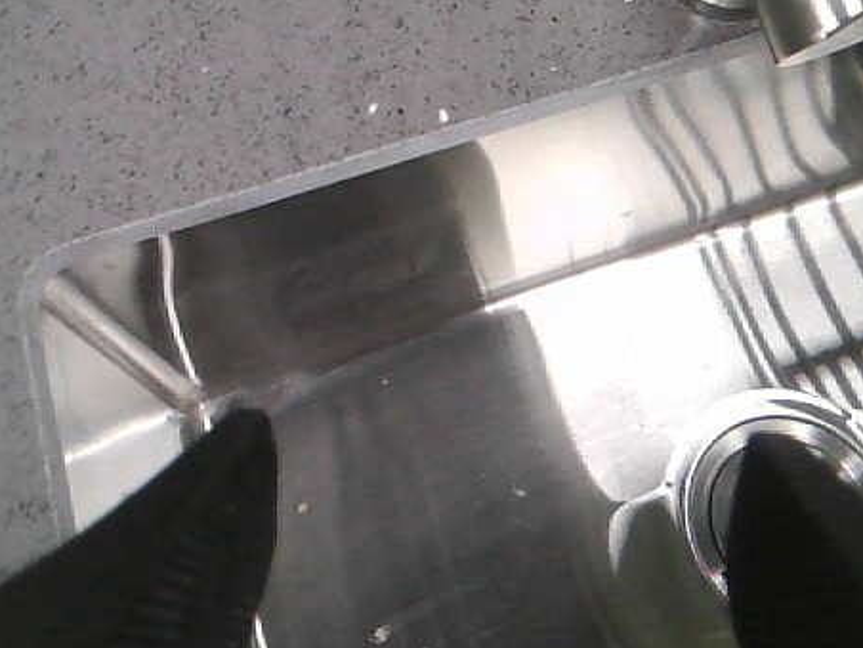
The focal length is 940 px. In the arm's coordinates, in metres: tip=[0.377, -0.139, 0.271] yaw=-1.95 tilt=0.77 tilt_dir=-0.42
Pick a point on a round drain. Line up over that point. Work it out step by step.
Round drain: pixel (703, 471)
Going straight down, the gripper lands at: (405, 550)
Gap right in the image: about 0.154 m
Gap up in the image: about 0.040 m
Image right, in the arm's axes = (cos(yaw), sin(yaw)) = (cos(-1.95), sin(-1.95)) = (-0.370, -0.929)
Image up, in the arm's axes = (-sin(yaw), cos(yaw)) = (0.929, -0.370)
Move = gap right * image right + gap up * image up = 0.154 * (-0.370, -0.929) + 0.040 * (0.929, -0.370) = (-0.020, -0.158) m
New position = tip + move = (0.377, -0.139) + (-0.020, -0.158) = (0.357, -0.297) m
Length of the move = sqrt((-0.020)^2 + (-0.158)^2) = 0.159 m
Lined up before moving (within 0.02 m)? 0.159 >= 0.02, so no
